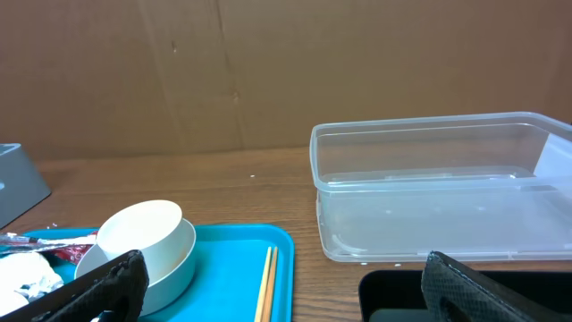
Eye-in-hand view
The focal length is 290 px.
- pixel (327,229)/the brown cardboard wall at pixel (267,72) closer to camera: pixel (327,229)
- 3D distance between pixel (436,176) and the brown cardboard wall at pixel (267,72) (cm): 36.0
- distance between pixel (556,44) and pixel (416,124) (cm): 33.6
- pixel (556,44) range from camera (cm): 50.8
